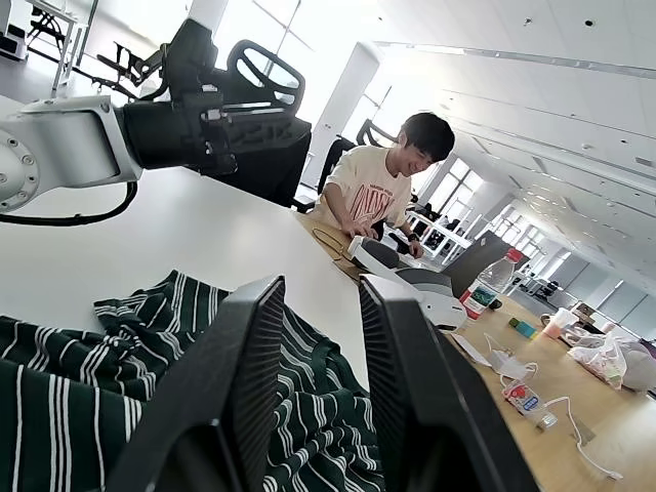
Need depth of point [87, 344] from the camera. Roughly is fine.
9 inches

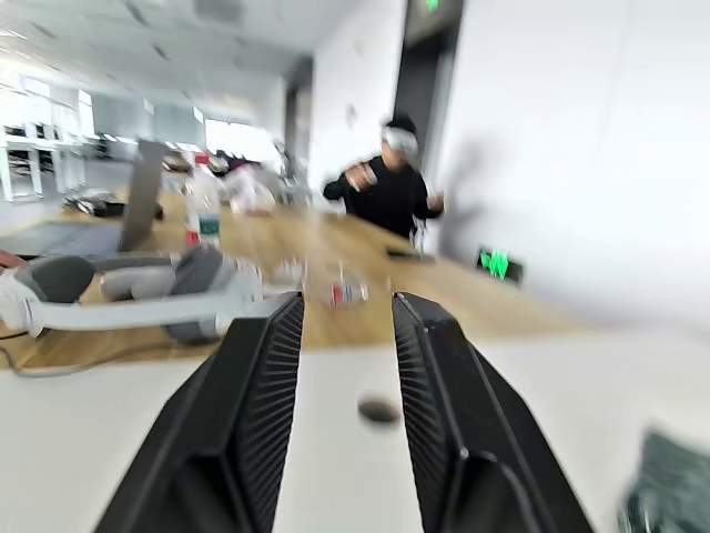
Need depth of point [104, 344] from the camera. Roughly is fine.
15 inches

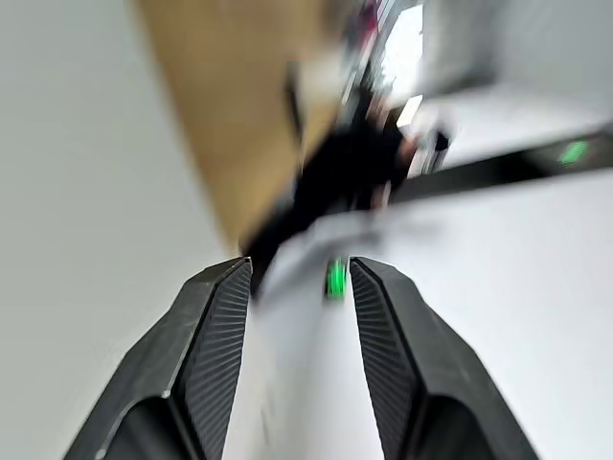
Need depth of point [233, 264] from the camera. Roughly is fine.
4 inches

